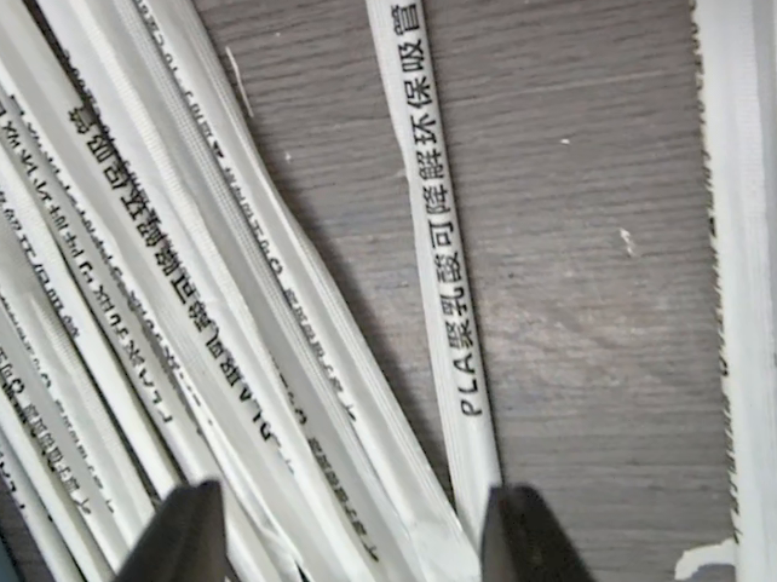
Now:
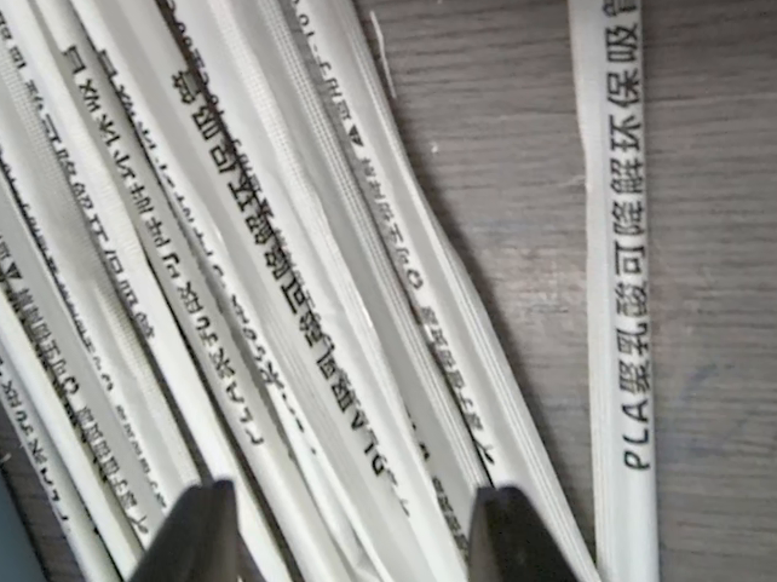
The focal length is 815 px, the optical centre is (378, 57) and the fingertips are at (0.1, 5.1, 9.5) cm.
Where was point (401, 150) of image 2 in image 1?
[257, 159]
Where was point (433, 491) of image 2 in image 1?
[311, 450]
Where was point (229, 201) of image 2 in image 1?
[122, 212]
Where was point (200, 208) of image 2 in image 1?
[98, 220]
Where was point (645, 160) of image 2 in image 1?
[445, 151]
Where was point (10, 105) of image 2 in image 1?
out of view
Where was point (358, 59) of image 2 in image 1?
[216, 87]
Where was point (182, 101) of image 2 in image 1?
[77, 131]
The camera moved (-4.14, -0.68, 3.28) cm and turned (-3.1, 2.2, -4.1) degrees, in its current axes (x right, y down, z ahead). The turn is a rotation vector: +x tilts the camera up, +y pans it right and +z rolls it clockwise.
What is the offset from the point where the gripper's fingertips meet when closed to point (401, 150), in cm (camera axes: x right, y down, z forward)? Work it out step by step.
Same point in image 1: (257, 159)
Lens distortion: small
Corrected for the turn = (257, 159) rotated by (3.1, -2.2, 4.1) degrees = (220, 105)
Disparity in x = 220 - 401 = -181 px
Pixels from centre = 220 - 378 = -158 px
Depth = (focal length * move right - pixels from centre * move ahead) / disparity = (815 * (-4.14) - (-158) * 3.28) / (-181) = (-3374.1 - (-518.24)) / (-181) = -2855.86 / (-181) = 15.8 cm
Right of the camera = (x - centre x) * depth / focal length = (401 - 378) * 15.8 / 815 = 0.4 cm
Down from the camera = (y - centre y) * depth / focal length = (150 - 57) * 15.8 / 815 = 1.8 cm
Offset = (right, down, depth) - fingertips = (0.4, 1.8, 15.8) - (0.1, 5.1, 9.5) = (0.3, -3.3, 6.3) cm
Between the fingers? no
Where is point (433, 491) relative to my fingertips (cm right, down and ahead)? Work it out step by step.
Same point in image 1: (311, 450)
Lens distortion: small
Corrected for the turn = (311, 450) rotated by (3.1, -2.2, 4.1) degrees = (256, 392)
Disparity in x = 256 - 433 = -177 px
Pixels from centre = 256 - 378 = -122 px
Depth = (focal length * move right - pixels from centre * move ahead) / disparity = (815 * (-4.14) - (-122) * 3.28) / (-177) = (-3374.1 - (-400.16)) / (-177) = -2973.94 / (-177) = 16.8 cm
Right of the camera ≈ 1.1 cm
Down from the camera ≈ 8.4 cm
Offset = (right, down, depth) - fingertips = (1.1, 8.4, 16.8) - (0.1, 5.1, 9.5) = (1.0, 3.3, 7.3) cm
Between the fingers? no
